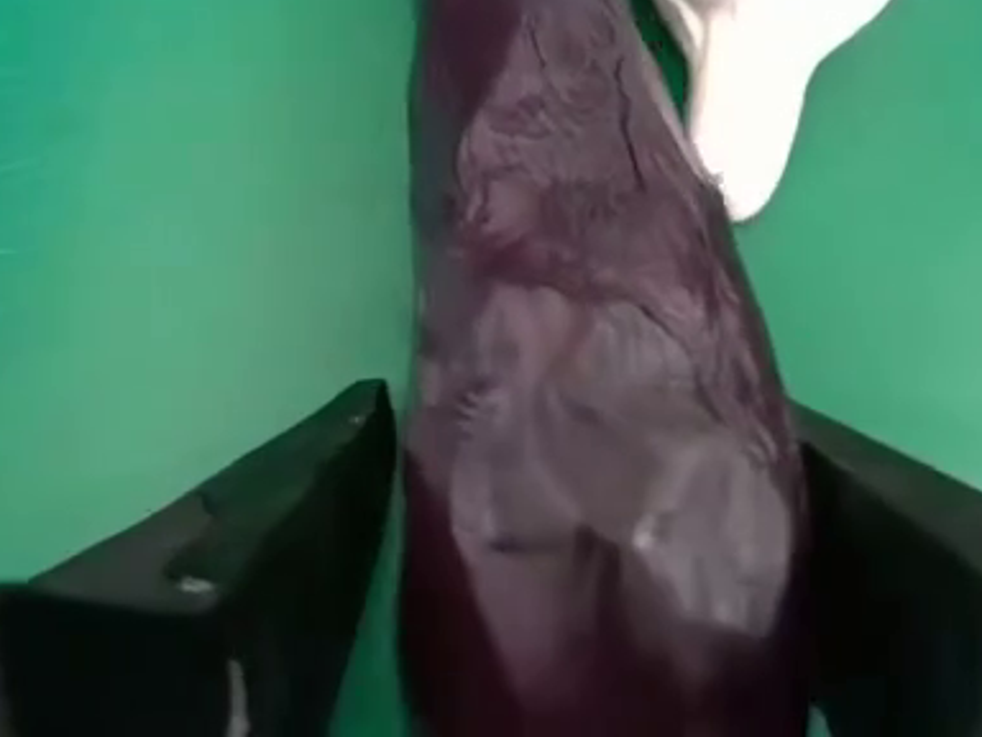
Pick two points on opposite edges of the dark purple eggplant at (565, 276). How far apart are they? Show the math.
Real size ≈ 3.4 cm
Endpoints: (415, 276), (745, 276)
Size in pixels = 745 - 415 = 330 px
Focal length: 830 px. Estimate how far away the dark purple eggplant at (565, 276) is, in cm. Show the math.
Distance = focal length * real size / size in pixels = 830 * 3.4 / 330 = 8.6 cm
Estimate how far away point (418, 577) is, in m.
0.076
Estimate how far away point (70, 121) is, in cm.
13.1
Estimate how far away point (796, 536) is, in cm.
7.3
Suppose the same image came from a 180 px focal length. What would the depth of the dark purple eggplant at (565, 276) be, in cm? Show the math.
Distance = focal length * real size / size in pixels = 180 * 3.4 / 330 = 1.9 cm
